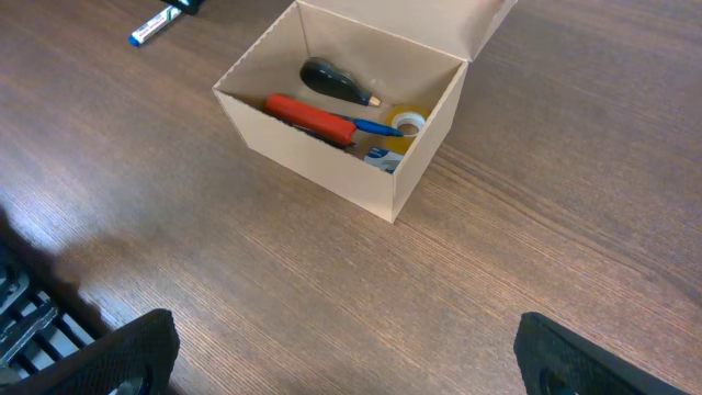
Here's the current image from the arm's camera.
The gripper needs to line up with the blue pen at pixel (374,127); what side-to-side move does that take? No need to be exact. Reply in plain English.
Just about 0.03 m right.
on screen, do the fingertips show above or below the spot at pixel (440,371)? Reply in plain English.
In the photo, the fingertips are above the spot at pixel (440,371).
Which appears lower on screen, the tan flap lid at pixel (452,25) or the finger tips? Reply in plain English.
In the picture, the finger tips appear lower than the tan flap lid at pixel (452,25).
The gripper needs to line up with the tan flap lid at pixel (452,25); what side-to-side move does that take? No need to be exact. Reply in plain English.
Just about 0.10 m right.
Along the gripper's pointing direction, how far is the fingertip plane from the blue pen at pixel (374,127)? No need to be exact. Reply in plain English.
0.30 m or so.
